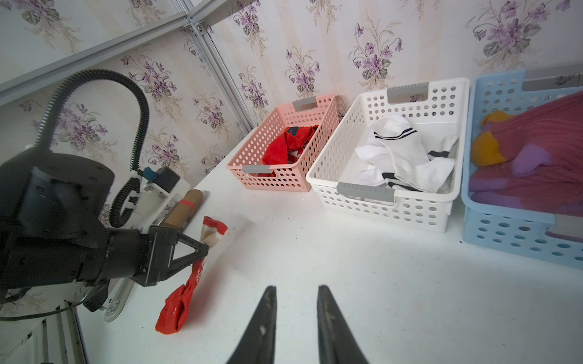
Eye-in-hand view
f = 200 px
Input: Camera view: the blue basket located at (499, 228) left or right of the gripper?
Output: Right.
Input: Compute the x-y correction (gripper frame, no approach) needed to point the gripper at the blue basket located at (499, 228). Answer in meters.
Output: 0.221 meters to the right, 0.053 meters down.
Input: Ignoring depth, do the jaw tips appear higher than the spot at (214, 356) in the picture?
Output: Yes.
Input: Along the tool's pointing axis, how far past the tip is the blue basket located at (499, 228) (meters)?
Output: 0.115 meters.
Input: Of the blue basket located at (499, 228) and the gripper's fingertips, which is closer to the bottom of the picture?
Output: The gripper's fingertips.
